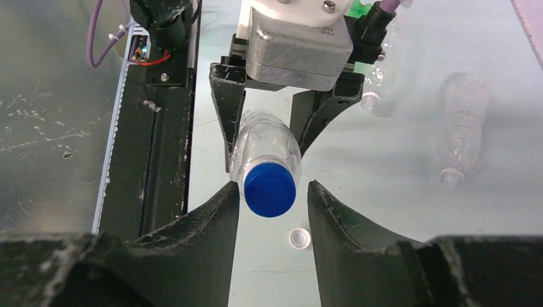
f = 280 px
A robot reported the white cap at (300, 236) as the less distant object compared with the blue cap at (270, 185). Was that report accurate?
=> no
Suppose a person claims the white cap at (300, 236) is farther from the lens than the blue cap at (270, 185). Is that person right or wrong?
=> right
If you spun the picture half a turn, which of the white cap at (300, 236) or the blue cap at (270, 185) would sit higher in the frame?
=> the white cap
